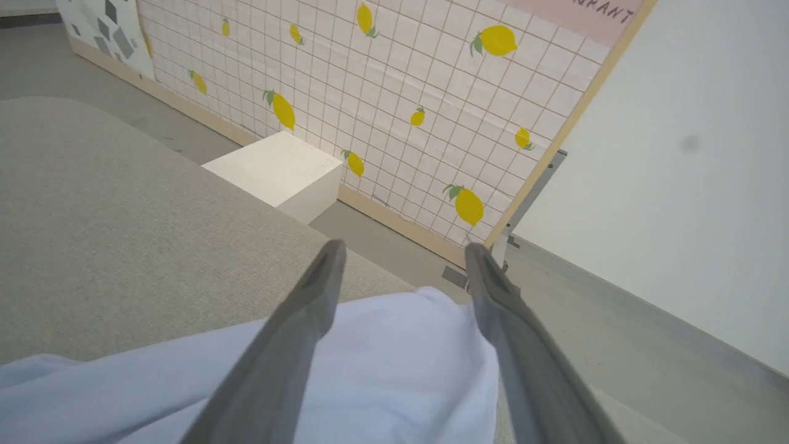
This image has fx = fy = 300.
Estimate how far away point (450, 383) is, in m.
0.275
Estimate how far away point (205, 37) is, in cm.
85.4
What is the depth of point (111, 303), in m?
0.237
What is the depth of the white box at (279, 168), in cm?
81.6
